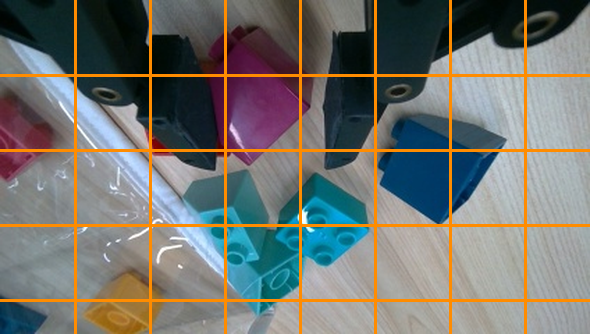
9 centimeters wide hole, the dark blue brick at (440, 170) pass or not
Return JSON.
{"value": true}
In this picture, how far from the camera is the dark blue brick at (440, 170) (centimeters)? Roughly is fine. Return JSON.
{"value_cm": 11}
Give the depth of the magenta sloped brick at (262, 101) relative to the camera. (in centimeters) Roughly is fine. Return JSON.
{"value_cm": 9}
